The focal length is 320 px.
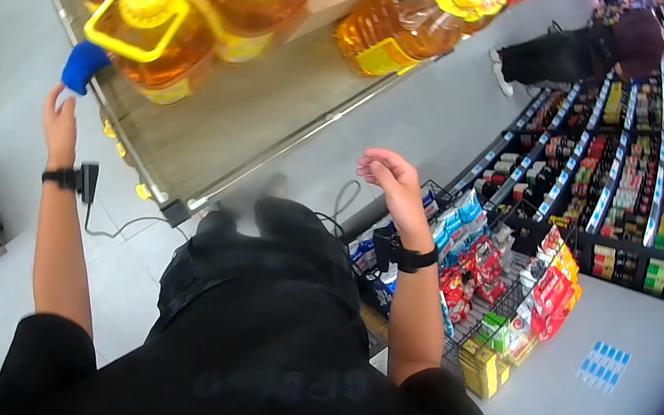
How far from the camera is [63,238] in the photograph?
0.986ft

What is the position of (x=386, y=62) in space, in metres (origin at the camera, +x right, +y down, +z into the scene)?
(0.114, -0.266, 0.552)

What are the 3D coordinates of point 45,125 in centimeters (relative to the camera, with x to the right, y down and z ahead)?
(-43.7, -11.3, 33.0)

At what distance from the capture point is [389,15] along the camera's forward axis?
459mm

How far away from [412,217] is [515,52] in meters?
2.017

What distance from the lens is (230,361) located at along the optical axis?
268 millimetres

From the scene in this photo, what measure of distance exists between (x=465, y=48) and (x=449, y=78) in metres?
0.278

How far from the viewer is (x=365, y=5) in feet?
1.635

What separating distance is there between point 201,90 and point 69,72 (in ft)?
0.910

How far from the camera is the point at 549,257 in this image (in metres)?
0.980

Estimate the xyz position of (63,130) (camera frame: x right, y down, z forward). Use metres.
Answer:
(-0.397, -0.104, 0.340)

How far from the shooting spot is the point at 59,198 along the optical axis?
0.317 meters

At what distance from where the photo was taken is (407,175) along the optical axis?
45.1cm

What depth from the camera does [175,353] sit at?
0.265 metres

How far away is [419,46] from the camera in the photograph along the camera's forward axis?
1.571 ft
